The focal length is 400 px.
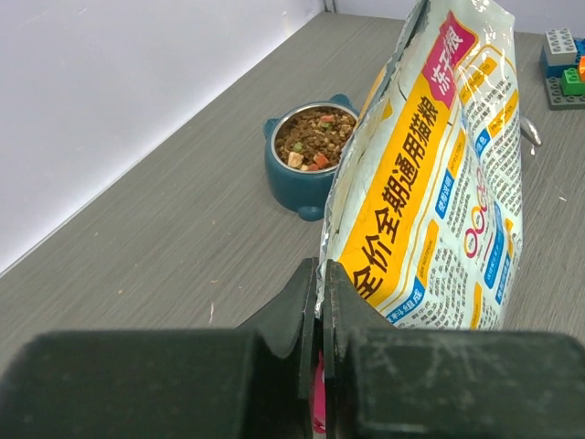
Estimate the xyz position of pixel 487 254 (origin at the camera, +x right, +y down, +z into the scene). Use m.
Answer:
(0.126, 0.023, 0.245)

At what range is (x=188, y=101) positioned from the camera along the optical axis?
2.471 ft

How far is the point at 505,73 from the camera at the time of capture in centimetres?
27.5

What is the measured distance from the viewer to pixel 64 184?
25.36 inches

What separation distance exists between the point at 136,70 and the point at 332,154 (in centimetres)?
39.2

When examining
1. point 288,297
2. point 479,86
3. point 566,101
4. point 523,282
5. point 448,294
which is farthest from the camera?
point 566,101

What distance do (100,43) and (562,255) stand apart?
684 millimetres

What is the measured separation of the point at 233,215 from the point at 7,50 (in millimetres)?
361

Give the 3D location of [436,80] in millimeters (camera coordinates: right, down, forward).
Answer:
(89, -86, 237)

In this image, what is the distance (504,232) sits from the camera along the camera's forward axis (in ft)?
0.884

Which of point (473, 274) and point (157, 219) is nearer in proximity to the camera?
point (473, 274)

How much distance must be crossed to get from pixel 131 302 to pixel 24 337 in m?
0.140

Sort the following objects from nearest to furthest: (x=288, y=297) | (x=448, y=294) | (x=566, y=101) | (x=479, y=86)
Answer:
(x=288, y=297)
(x=448, y=294)
(x=479, y=86)
(x=566, y=101)

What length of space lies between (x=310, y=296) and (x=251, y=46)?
2.669ft

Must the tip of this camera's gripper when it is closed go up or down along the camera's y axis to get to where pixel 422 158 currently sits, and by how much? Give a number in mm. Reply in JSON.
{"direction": "up", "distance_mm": 52}

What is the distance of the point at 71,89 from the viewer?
1.998 feet

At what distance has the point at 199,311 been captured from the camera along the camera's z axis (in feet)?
1.526

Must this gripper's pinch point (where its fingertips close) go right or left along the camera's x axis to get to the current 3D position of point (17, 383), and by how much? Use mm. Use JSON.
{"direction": "left", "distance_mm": 31}

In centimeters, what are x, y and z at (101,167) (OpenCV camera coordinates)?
(-31.4, -8.5, 67.9)

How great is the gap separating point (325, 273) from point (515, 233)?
0.740 ft

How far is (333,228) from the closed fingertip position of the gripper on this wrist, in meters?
0.019

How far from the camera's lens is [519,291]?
374 mm

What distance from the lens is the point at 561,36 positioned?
542 mm

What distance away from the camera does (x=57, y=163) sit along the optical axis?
62.8 centimetres

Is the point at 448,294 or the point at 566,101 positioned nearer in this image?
the point at 448,294

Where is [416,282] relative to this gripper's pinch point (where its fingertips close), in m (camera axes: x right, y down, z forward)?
(0.051, 0.011, 0.038)

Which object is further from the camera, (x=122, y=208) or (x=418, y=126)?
(x=122, y=208)
